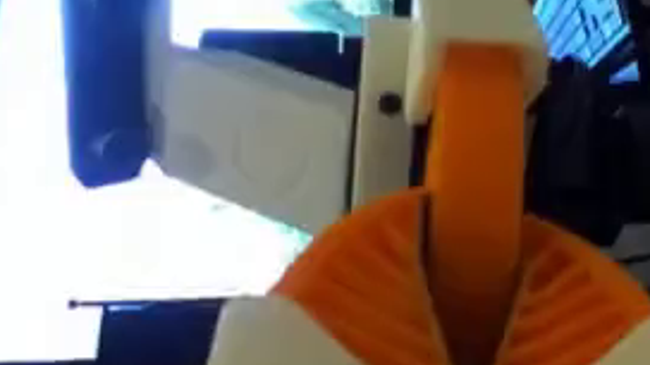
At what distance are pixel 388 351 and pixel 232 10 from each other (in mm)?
2681

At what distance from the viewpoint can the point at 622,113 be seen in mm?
433

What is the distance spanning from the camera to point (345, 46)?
1.307ft

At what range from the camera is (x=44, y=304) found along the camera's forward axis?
235.9 cm

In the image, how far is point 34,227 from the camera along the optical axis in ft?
8.00

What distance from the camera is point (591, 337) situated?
0.15 metres

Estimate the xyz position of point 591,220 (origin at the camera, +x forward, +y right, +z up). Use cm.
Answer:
(42.5, 13.4, -1.9)

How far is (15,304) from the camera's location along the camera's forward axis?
7.766 feet

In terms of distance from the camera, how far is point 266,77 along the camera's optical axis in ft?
1.13

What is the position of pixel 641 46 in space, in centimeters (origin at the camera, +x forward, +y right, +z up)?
(70.8, 26.7, 11.6)

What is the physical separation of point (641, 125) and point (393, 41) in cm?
18.4

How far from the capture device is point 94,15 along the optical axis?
0.34 metres

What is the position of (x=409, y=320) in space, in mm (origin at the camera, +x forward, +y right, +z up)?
(157, 15, -25)

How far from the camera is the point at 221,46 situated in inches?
15.76
